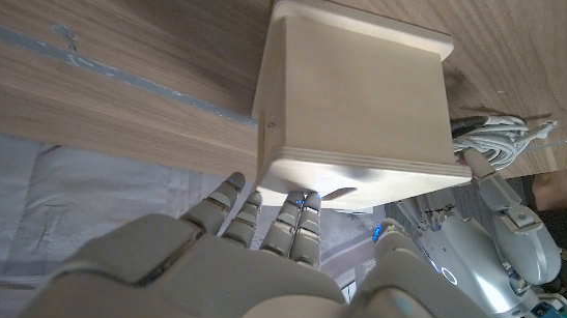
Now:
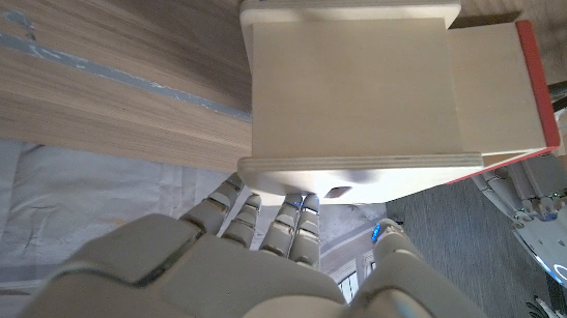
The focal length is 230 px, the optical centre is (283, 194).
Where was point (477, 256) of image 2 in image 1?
hidden
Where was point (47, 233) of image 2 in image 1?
[59, 230]
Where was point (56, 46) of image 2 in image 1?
[92, 56]
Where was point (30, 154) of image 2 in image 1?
[47, 154]
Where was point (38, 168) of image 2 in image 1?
[54, 167]
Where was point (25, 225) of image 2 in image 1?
[38, 222]
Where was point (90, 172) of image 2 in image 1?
[103, 173]
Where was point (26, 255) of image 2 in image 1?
[38, 251]
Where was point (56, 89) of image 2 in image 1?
[83, 94]
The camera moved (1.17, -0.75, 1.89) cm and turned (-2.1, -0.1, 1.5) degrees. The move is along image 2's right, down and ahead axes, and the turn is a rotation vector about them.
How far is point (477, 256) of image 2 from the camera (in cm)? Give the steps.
Match in image 1: hidden, so can't triangulate
Depth by eye: about 161.8 cm
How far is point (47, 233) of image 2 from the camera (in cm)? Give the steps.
Match in image 1: (59, 230)
Lens distortion: small
With the camera's turn undone = (59, 230) rotated by (2.1, 0.1, -1.5) degrees = (62, 227)
Parallax in x = 62 - 47 = 15 px
Pixels from centre = 62 - 283 = -221 px
Depth = (focal length * move right - pixels from centre * move ahead) / parallax = (230 * 1.17 - (-221) * 1.89) / 15 = (269.1 - (-417.69)) / 15 = 686.79 / 15 = 45.8 cm
